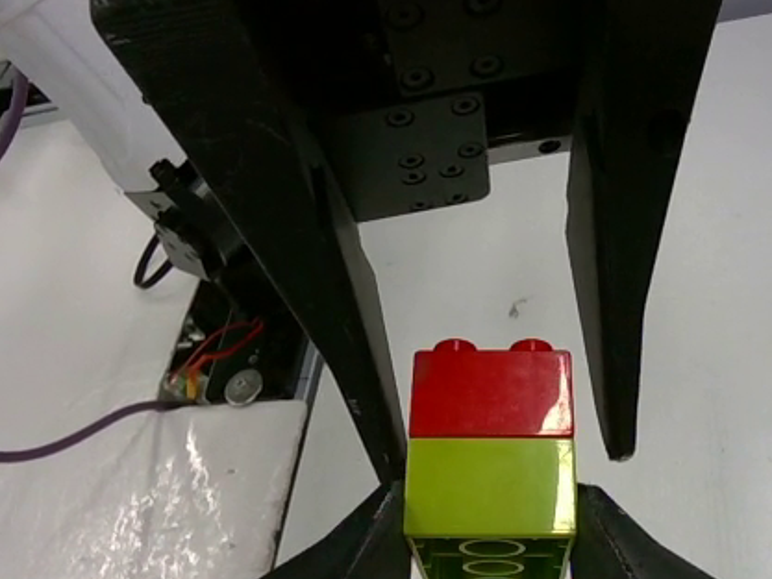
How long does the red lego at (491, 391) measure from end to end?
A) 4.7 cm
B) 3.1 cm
B
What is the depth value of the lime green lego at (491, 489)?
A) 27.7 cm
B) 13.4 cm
B
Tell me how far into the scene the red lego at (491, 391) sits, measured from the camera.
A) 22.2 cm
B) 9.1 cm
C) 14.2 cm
C
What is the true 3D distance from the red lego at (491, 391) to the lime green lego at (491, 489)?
2.0 cm
